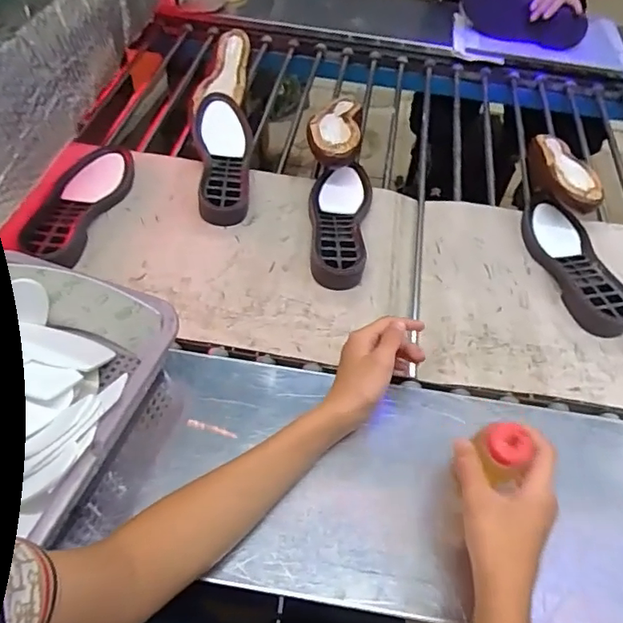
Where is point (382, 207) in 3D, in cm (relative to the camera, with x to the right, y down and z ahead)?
(10.9, -16.0, 82.3)

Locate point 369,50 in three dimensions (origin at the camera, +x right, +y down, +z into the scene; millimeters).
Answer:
(120, -540, 1104)

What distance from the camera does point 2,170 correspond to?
1.924ft

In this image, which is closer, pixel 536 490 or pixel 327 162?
pixel 536 490

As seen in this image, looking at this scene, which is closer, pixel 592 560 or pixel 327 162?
pixel 592 560

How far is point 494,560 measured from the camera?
0.423m

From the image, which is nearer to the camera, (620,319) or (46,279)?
(46,279)

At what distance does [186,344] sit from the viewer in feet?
2.033

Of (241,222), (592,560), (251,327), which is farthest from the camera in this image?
(241,222)

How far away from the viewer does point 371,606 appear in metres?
0.459

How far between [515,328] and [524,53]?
69.5cm

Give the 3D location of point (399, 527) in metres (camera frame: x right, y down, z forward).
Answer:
(0.084, 0.204, 0.504)

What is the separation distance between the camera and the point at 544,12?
3.466ft

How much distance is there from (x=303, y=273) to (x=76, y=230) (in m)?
0.305

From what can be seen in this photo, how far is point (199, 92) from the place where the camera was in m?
0.873

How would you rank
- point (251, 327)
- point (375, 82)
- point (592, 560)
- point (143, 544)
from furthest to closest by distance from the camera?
point (375, 82) → point (251, 327) → point (592, 560) → point (143, 544)

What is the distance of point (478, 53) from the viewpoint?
108.4 centimetres

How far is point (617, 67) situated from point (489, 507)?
105.4 centimetres

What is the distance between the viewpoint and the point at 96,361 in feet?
1.809

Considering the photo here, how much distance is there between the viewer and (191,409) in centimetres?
56.7

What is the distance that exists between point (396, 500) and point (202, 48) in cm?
99.2

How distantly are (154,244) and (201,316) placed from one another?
14.3 centimetres

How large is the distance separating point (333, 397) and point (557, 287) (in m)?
0.398
